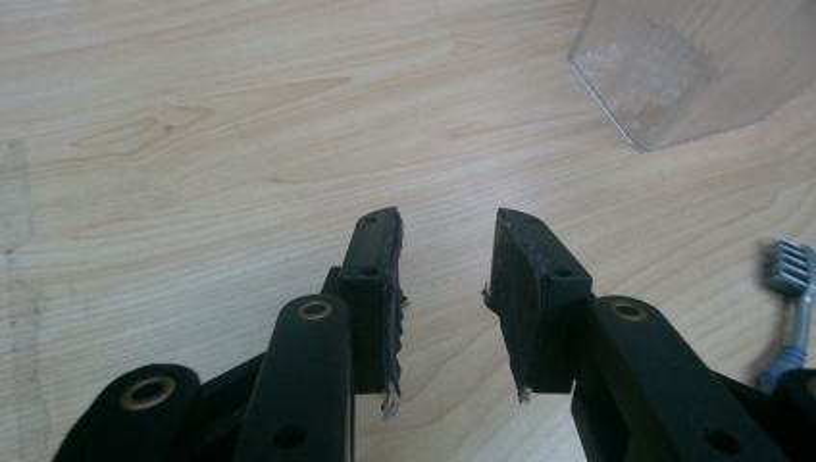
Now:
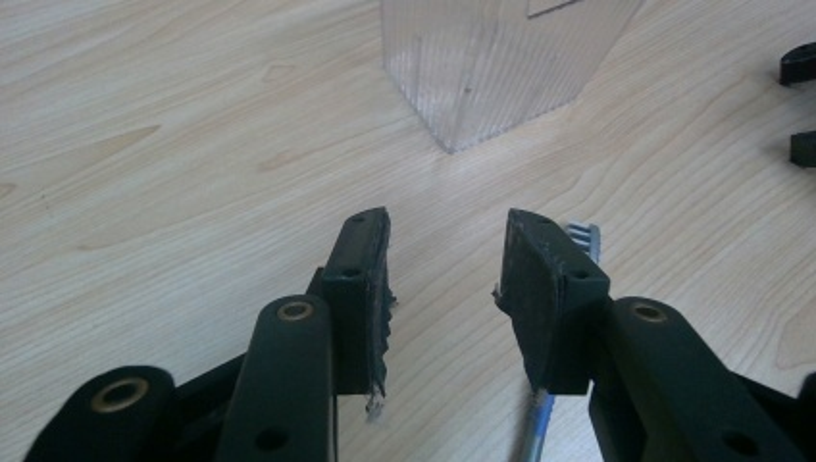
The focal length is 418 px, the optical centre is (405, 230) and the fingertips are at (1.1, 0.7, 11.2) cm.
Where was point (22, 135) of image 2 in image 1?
[220, 66]
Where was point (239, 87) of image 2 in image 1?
[427, 55]
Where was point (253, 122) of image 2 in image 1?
[442, 89]
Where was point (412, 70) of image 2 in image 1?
[607, 69]
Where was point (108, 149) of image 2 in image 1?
[301, 91]
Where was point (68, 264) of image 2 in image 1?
[261, 194]
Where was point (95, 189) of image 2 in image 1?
[288, 126]
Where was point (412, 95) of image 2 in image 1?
[602, 91]
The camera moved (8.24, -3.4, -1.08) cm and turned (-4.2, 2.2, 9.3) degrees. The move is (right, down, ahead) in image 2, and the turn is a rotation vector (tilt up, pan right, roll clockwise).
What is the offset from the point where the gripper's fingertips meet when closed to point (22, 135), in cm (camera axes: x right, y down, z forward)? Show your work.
In image 1: (220, 66)
Lens distortion: small
Corrected for the turn = (220, 66) rotated by (4.2, -2.2, -9.3) degrees = (167, 62)
Parallax in x = 167 − 22 = 145 px
Pixels from centre = 167 − 405 = -238 px
Depth = (focal length × move right − pixels from centre × move ahead) ÷ parallax = (418 × 8.24 − (-238) × (-1.08)) ÷ 145 = (3444.32 − 257.04) ÷ 145 = 3187.28 ÷ 145 = 22.0 cm
Right of the camera ≈ -20.4 cm
Down from the camera ≈ -5.0 cm
From the fingertips = (right, down, depth) − fingertips = (-20.4, -5.0, 22.0) − (1.1, 0.7, 11.2) = (-21.5, -5.7, 10.8) cm
Between the fingers? no
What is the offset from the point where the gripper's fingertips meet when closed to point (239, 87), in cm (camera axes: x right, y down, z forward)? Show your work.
In image 1: (427, 55)
Lens distortion: small
Corrected for the turn = (427, 55) rotated by (4.2, -2.2, -9.3) degrees = (379, 18)
Parallax in x = 379 − 239 = 140 px
Pixels from centre = 379 − 405 = -26 px
Depth = (focal length × move right − pixels from centre × move ahead) ÷ parallax = (418 × 8.24 − (-26) × (-1.08)) ÷ 140 = (3444.32 − 28.08) ÷ 140 = 3416.24 ÷ 140 = 24.4 cm
Right of the camera = (x − centre x) × depth ÷ focal length = (239 − 405) × 24.4 ÷ 418 = -9.7 cm
Down from the camera = (y − centre y) × depth ÷ focal length = (87 − 230) × 24.4 ÷ 418 = -8.3 cm
From the fingertips = (right, down, depth) − fingertips = (-9.7, -8.3, 24.4) − (1.1, 0.7, 11.2) = (-10.8, -9.0, 13.2) cm
Between the fingers? no
